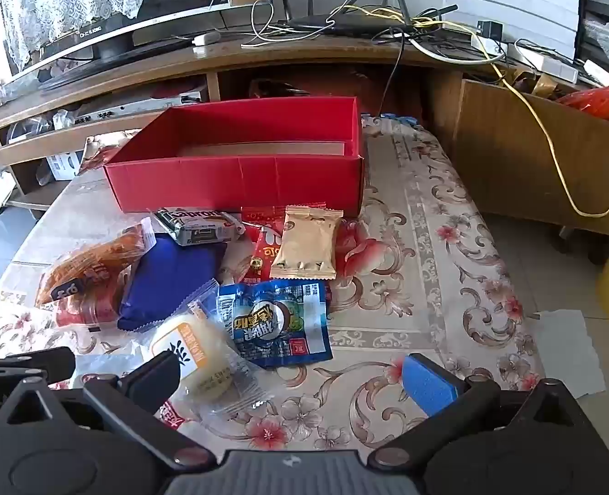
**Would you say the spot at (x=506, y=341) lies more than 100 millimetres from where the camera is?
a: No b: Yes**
b

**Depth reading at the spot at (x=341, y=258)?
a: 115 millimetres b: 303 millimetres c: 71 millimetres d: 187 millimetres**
b

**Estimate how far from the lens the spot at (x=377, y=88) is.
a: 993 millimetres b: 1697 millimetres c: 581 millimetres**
c

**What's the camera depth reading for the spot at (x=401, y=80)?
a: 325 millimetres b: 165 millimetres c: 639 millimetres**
c

